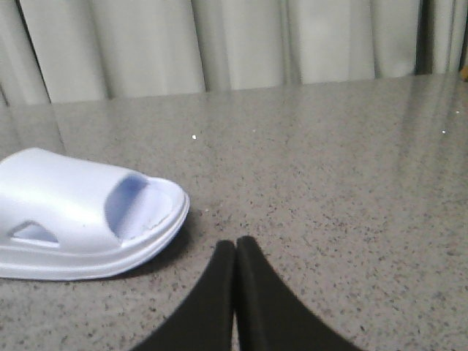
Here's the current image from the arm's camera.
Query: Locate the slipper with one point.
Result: [72, 215]
